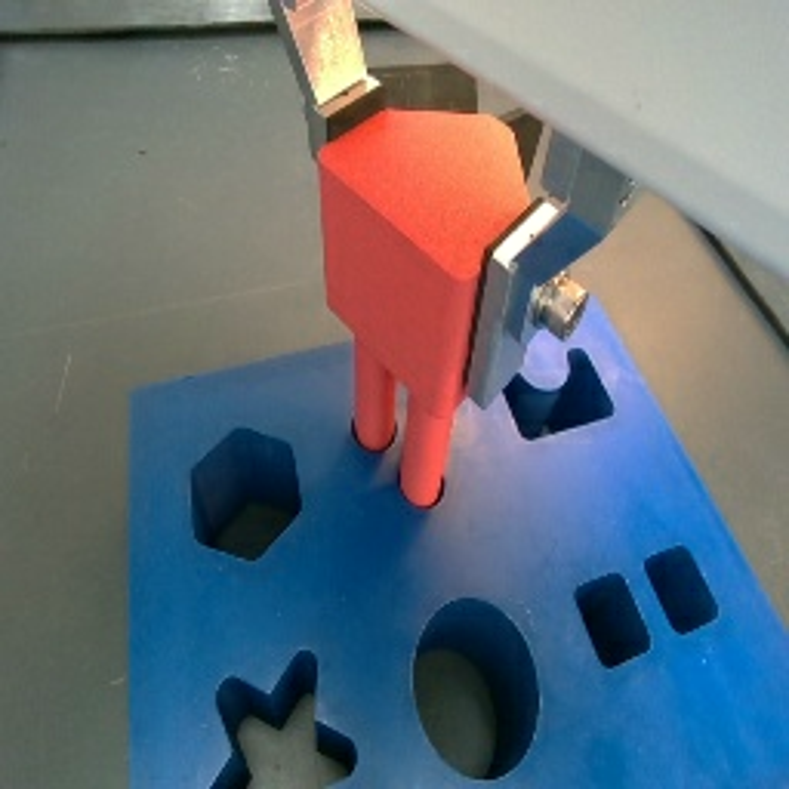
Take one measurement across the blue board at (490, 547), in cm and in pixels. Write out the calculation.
Physical size ≈ 23.4 cm
Edge pixels: (130, 547), (735, 547)
Size in the image = 735 - 130 = 605 px
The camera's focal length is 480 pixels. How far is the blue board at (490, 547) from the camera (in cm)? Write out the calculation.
Depth = focal length × physical size / size in the image = 480 × 23.4 / 605 = 18.6 cm
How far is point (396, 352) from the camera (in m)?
0.143
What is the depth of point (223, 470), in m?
0.202
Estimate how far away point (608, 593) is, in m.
0.190
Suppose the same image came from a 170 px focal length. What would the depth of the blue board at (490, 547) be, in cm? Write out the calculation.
Depth = focal length × physical size / size in the image = 170 × 23.4 / 605 = 6.6 cm
